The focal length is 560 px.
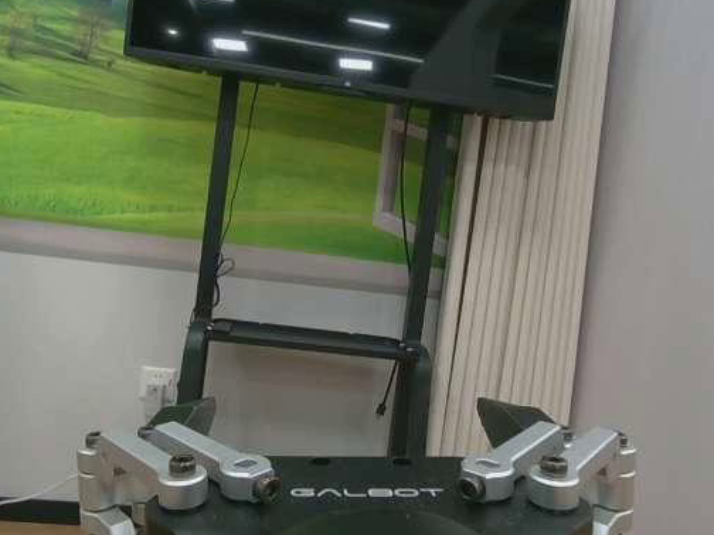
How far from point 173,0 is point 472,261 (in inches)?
35.19

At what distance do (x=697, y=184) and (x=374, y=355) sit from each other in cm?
75.5

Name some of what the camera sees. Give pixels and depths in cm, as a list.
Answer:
- TV stand (305, 340): 120.3 cm

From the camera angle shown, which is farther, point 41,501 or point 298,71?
point 41,501

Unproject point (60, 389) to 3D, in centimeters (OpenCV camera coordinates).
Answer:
(-74.9, 31.0, 134.2)

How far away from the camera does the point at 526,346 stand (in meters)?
1.419

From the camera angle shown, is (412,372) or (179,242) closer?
(412,372)

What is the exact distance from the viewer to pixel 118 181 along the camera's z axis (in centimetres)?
135.0

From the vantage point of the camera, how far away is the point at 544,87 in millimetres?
1281

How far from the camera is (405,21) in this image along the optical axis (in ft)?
4.008

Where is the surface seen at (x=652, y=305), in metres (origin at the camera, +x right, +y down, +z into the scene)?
(0.650, 0.084, 1.263)

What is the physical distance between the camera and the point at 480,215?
4.585ft

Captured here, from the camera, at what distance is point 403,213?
1.498 meters

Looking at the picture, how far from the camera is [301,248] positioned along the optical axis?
4.749 feet

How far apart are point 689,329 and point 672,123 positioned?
0.459 m

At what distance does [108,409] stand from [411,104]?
106.1 centimetres

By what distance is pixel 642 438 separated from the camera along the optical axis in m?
1.224

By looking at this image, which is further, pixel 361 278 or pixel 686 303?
pixel 361 278
